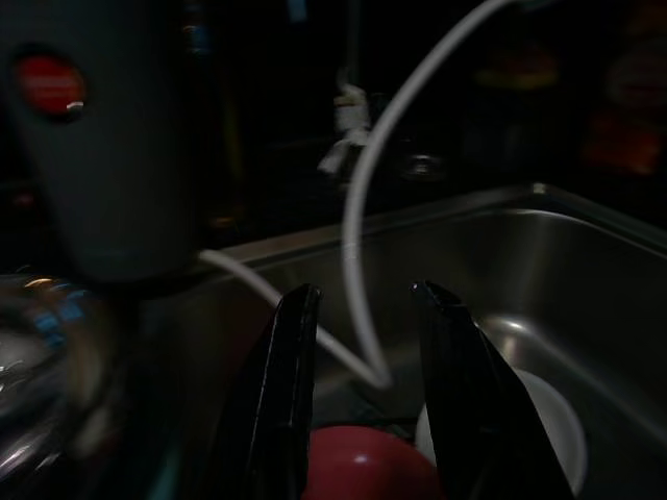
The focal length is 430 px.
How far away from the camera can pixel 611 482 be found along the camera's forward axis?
404 mm

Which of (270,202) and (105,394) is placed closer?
(105,394)

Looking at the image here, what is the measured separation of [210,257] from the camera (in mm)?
390

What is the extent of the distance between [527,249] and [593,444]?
8.75 inches

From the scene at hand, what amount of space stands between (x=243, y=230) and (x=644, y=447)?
0.461 meters

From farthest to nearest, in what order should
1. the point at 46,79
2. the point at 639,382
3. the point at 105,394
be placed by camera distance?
the point at 639,382
the point at 46,79
the point at 105,394

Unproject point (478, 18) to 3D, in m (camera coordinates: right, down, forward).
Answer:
(0.117, -0.184, 0.346)

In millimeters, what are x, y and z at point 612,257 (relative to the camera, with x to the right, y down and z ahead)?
(306, 15, 468)

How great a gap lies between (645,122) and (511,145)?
0.482 feet

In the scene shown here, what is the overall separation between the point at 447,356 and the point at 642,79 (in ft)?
1.824

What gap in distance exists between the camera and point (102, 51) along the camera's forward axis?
0.263m

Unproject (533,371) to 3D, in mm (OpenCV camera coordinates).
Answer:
(241, 155, 514)

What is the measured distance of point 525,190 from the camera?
1.791 feet

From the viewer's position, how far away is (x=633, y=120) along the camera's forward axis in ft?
1.641

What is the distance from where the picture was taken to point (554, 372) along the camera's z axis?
50.8cm

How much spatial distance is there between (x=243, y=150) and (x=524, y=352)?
417mm

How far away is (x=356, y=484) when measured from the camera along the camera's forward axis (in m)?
0.399

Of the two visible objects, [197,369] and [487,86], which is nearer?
[197,369]

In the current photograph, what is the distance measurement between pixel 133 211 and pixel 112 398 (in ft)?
0.584

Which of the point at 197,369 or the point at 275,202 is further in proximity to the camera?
the point at 275,202

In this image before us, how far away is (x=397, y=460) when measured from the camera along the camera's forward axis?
1.340 ft

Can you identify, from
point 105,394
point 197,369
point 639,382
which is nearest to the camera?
point 105,394

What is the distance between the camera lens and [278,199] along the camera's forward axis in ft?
1.553
